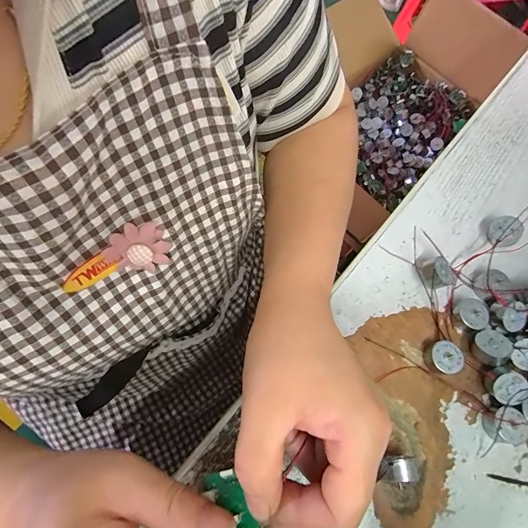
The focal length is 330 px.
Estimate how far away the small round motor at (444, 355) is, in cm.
24.7
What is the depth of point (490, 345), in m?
0.24
